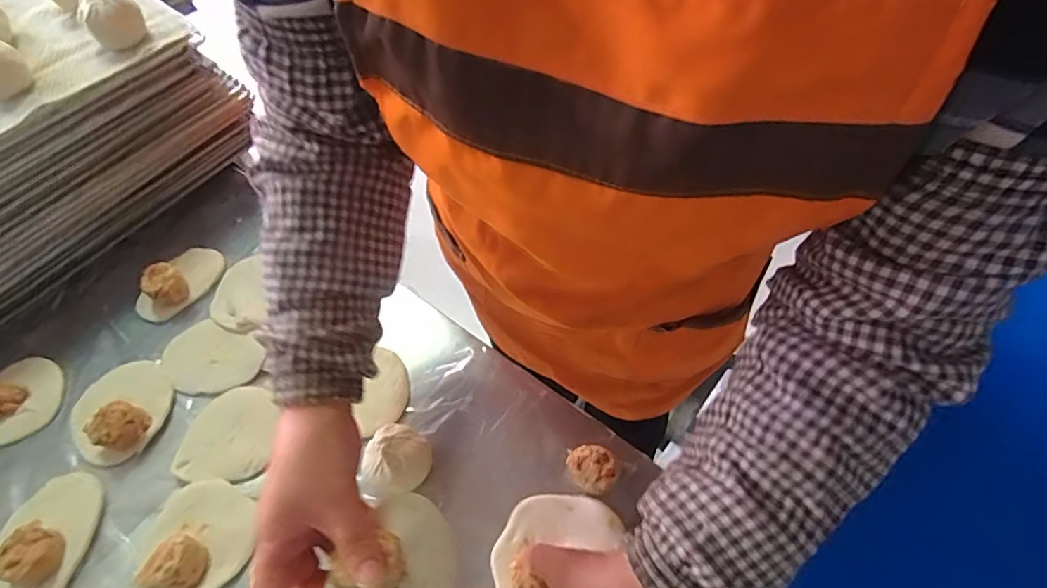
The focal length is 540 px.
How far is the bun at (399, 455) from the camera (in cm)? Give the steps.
Edges: (360, 460), (432, 460)
Actual size ≈ 5.9 cm
Size in the image = 432 − 360 = 72 px
Depth = focal length × actual size ÷ size in the image = 540 × 5.9 ÷ 72 = 44.2 cm
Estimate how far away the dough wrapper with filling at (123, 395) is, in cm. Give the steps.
Edges: (75, 447), (171, 382)
Actual size ≈ 10.7 cm
Size in the image = √((171 − 75)² + (447 − 382)²) = 116 px
Depth = focal length × actual size ÷ size in the image = 540 × 10.7 ÷ 116 = 49.8 cm
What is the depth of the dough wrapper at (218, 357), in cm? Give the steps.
Edges: (160, 357), (264, 357)
Actual size ≈ 10.2 cm
Size in the image = 264 − 160 = 104 px
Depth = focal length × actual size ÷ size in the image = 540 × 10.2 ÷ 104 = 53.0 cm
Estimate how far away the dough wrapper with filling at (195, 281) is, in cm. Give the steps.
Edges: (136, 313), (222, 254)
Actual size ≈ 11.0 cm
Size in the image = √((222 − 136)² + (313 − 254)²) = 104 px
Depth = focal length × actual size ÷ size in the image = 540 × 11.0 ÷ 104 = 57.1 cm
